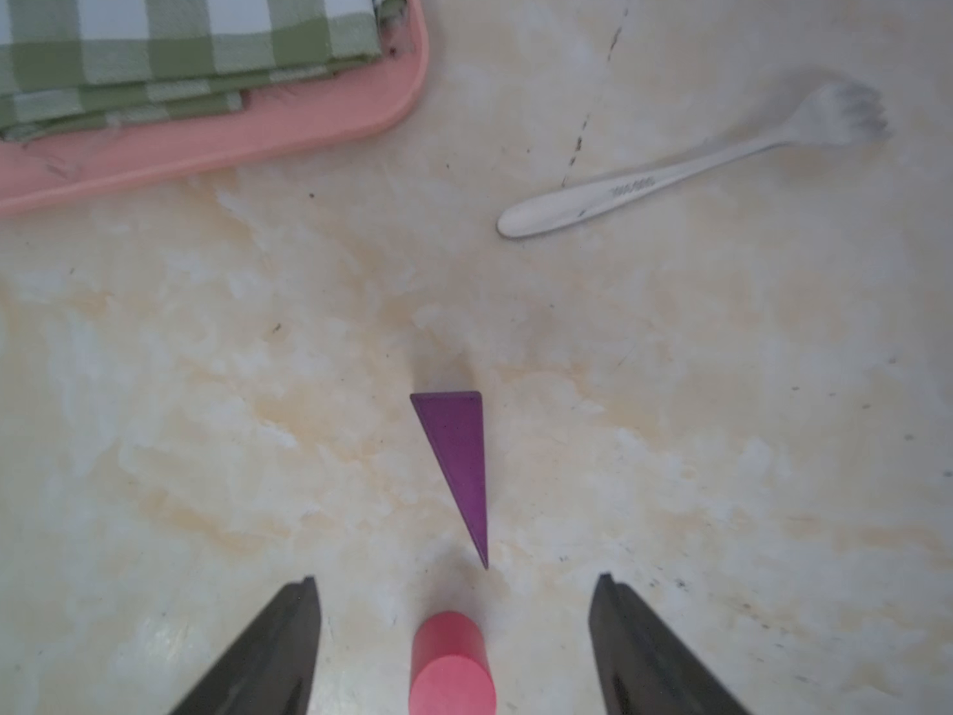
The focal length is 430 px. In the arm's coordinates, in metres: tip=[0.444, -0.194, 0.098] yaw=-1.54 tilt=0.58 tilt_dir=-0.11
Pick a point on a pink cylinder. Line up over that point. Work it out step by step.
Pink cylinder: at (451, 665)
Going straight down, the gripper lands at: (424, 504)
Error right in the picture ≈ 0.008 m
Error up in the picture ≈ -0.042 m
Picture right, in the arm's axes = (cos(yaw), sin(yaw)) = (cos(-1.54), sin(-1.54)) = (0.031, -1.000)
Picture up, in the arm's axes = (-sin(yaw), cos(yaw)) = (1.000, 0.031)
Move = error right × picture right + error up × picture up = 0.008 × (0.031, -1.000) + (-0.042) × (1.000, 0.031) = (-0.042, -0.009) m
Goal = tip + move = (0.444, -0.194) + (-0.042, -0.009) = (0.402, -0.203) m
Length of the move = √((-0.042)² + (-0.009)²) = 0.043 m
Lined up to begin with (within 0.02 m)? 0.043 ≥ 0.02, so no
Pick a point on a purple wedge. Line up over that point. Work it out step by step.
Purple wedge: at (454, 462)
Going straight down, the gripper lands at: (424, 504)
Error right in the picture ≈ 0.010 m
Error up in the picture ≈ 0.020 m
Picture right, in the arm's axes = (cos(yaw), sin(yaw)) = (cos(-1.54), sin(-1.54)) = (0.031, -1.000)
Picture up, in the arm's axes = (-sin(yaw), cos(yaw)) = (1.000, 0.031)
Move = error right × picture right + error up × picture up = 0.010 × (0.031, -1.000) + 0.020 × (1.000, 0.031) = (0.020, -0.009) m
Goal = tip + move = (0.444, -0.194) + (0.020, -0.009) = (0.464, -0.203) m
Length of the move = √(0.020² + (-0.009)²) = 0.022 m
Lined up to begin with (within 0.02 m)? 0.022 ≥ 0.02, so no
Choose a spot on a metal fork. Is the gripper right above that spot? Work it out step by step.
Metal fork: at (680, 169)
Going straight down, the gripper lands at: (424, 504)
Error right in the picture ≈ 0.112 m
Error up in the picture ≈ 0.135 m
Picture right, in the arm's axes = (cos(yaw), sin(yaw)) = (cos(-1.54), sin(-1.54)) = (0.031, -1.000)
Picture up, in the arm's axes = (-sin(yaw), cos(yaw)) = (1.000, 0.031)
Move = error right × picture right + error up × picture up = 0.112 × (0.031, -1.000) + 0.135 × (1.000, 0.031) = (0.138, -0.108) m
Goal = tip + move = (0.444, -0.194) + (0.138, -0.108) = (0.582, -0.302) m
Length of the move = √(0.138² + (-0.108)²) = 0.175 m
Lined up (within 0.02 m)? 0.175 ≥ 0.02, so no
